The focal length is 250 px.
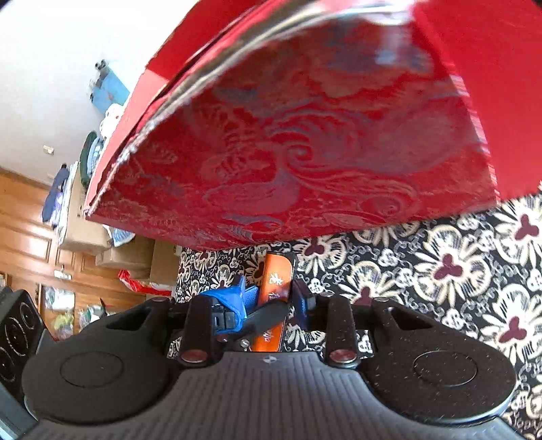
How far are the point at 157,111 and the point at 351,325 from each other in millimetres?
80

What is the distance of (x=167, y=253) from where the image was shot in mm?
1128

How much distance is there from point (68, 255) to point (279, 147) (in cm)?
244.6

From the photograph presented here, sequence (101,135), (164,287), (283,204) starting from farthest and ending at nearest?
(164,287), (101,135), (283,204)

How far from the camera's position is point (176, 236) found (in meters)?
0.183

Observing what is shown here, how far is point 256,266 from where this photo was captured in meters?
0.193

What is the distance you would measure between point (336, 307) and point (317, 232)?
0.070 metres

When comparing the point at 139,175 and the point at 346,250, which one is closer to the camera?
the point at 139,175

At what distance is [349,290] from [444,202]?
2.89 inches

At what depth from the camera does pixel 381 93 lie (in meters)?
0.043

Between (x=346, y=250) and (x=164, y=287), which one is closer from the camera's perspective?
(x=346, y=250)

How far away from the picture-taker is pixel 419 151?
0.060 metres

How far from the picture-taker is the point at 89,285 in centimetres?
179.5

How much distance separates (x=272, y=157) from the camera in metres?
0.073

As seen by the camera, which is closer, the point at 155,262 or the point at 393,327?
the point at 393,327

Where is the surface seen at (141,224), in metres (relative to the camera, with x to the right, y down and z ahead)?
(-0.089, 0.003, 0.157)

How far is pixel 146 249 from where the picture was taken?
3.535 feet

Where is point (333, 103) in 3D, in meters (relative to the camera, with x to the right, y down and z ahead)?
(0.013, -0.025, 0.049)

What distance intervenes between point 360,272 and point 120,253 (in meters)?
1.109

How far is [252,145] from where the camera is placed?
67 millimetres

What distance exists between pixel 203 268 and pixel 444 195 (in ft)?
0.715

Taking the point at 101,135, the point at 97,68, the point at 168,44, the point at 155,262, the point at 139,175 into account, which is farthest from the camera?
the point at 155,262

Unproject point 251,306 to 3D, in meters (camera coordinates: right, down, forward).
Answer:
(-0.010, 0.043, 0.121)
